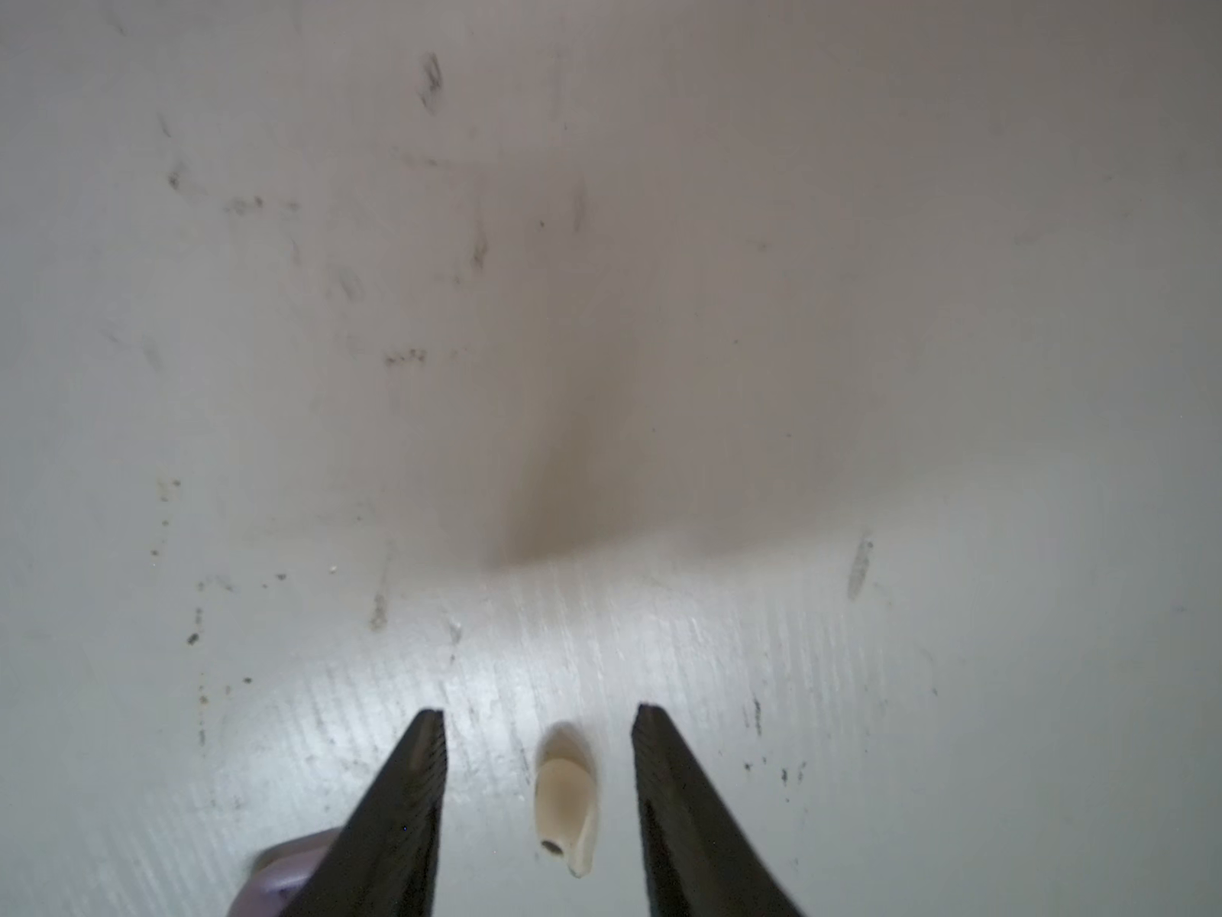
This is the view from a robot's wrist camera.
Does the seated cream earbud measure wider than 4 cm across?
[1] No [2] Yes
1
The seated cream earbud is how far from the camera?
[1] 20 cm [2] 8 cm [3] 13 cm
3
